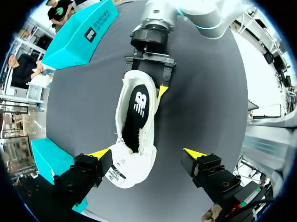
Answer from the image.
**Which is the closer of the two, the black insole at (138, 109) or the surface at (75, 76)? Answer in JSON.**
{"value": "black insole at (138, 109)"}

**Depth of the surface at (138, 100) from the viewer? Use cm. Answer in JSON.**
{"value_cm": 24.3}

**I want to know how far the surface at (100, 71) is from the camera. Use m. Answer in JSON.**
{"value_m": 0.297}

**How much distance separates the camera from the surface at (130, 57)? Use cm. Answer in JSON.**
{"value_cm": 22.7}

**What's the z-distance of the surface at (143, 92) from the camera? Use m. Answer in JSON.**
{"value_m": 0.239}

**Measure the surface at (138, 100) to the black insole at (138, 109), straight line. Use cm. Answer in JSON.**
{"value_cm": 2.3}

